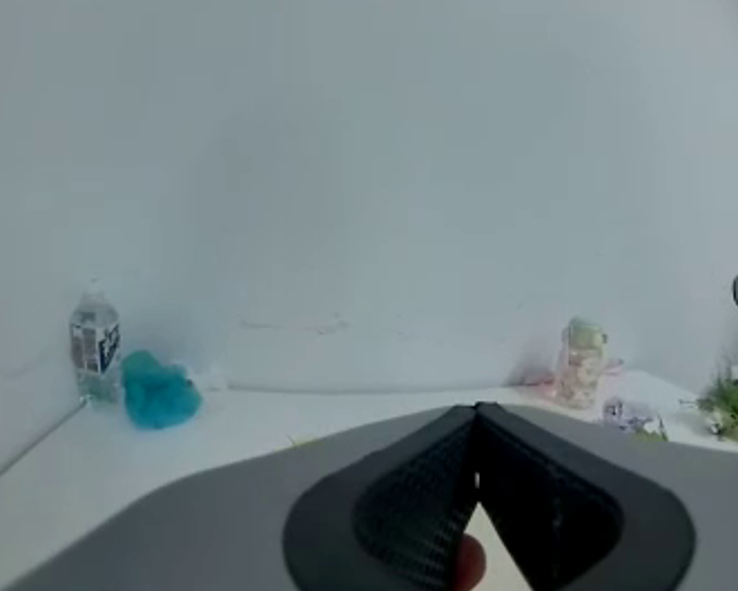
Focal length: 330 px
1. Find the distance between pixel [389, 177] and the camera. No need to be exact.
60 cm.
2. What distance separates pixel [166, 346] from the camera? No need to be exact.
63 cm.
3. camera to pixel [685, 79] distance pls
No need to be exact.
59 cm.
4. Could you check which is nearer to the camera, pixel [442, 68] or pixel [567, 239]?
Pixel [442, 68].
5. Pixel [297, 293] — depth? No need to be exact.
63 cm.
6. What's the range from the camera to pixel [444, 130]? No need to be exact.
59 cm.
